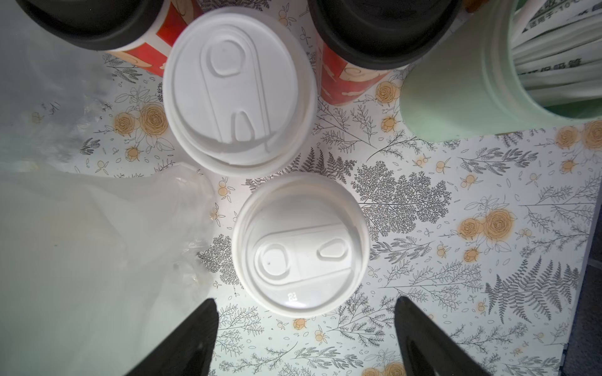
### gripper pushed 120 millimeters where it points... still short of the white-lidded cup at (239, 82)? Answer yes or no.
No.

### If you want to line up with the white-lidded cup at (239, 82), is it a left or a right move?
Left.

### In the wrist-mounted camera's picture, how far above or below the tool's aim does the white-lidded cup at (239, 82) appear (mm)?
Up: 85 millimeters.

